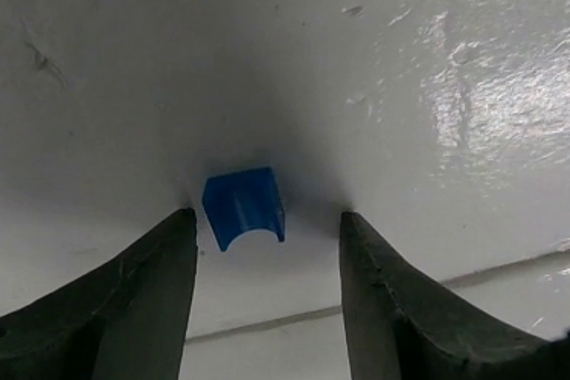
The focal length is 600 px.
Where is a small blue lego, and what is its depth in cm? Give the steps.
Position in the image: (241, 202)
Edge pixels: (208, 216), (280, 203)
Size in pixels = √((280 − 208)² + (216 − 203)²) = 73 px
Actual size ≈ 1.7 cm
Distance from the camera = focal length × actual size ÷ size in pixels = 600 × 1.7 ÷ 73 = 14.0 cm
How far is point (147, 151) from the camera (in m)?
0.14
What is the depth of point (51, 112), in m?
0.14
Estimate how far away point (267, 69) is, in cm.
13.2
